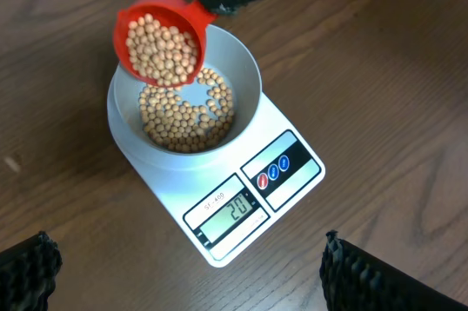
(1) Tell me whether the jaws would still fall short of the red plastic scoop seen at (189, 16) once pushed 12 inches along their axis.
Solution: No
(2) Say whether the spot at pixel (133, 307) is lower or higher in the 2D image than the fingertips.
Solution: Lower
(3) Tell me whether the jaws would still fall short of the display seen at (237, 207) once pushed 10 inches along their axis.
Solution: No
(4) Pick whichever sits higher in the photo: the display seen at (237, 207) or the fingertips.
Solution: The display seen at (237, 207)
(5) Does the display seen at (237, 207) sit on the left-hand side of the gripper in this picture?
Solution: No
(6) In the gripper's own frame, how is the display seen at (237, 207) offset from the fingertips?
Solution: 1.7 inches right, 3.6 inches down and 5.9 inches forward
